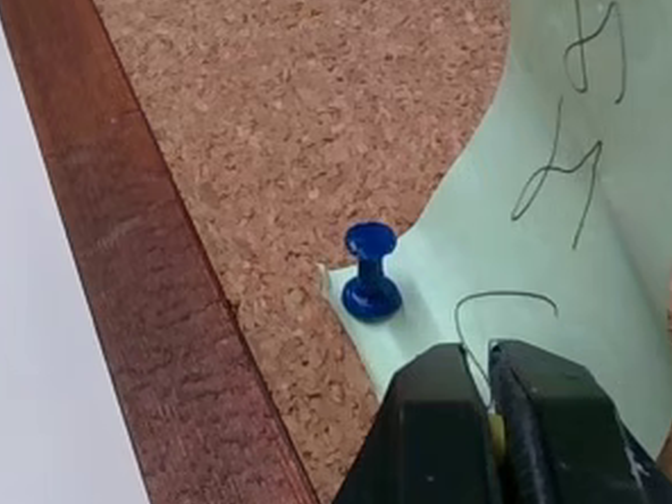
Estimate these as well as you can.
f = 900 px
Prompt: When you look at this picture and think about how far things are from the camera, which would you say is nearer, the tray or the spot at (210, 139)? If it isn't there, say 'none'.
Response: none

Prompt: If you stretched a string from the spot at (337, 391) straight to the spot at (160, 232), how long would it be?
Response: approximately 4.0 centimeters

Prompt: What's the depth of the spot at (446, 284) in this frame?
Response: approximately 11.7 centimeters

